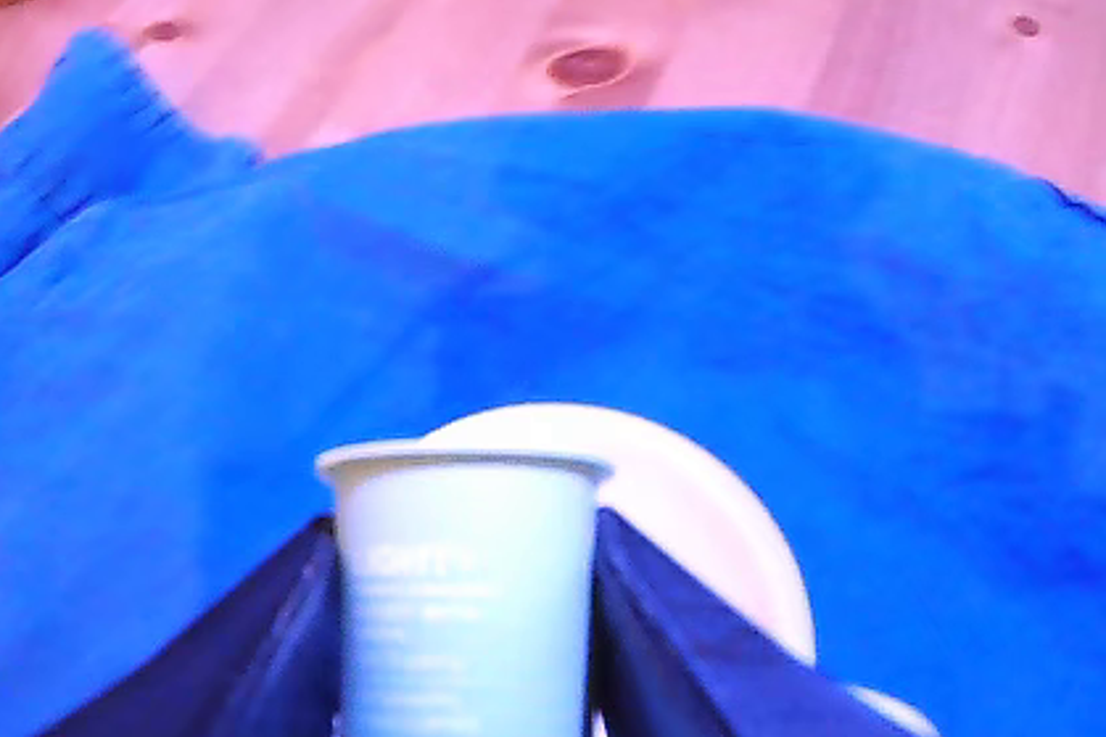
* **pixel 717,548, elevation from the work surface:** 3.1 inches
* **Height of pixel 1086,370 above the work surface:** 1.2 inches
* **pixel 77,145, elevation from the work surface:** 1.1 inches
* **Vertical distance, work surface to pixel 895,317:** 1.0 inches
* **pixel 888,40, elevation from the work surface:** 0.0 inches
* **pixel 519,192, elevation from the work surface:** 1.5 inches
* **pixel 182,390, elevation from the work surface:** 1.8 inches
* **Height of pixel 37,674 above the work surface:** 1.3 inches
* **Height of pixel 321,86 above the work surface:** 0.0 inches
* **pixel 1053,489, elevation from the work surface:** 0.6 inches
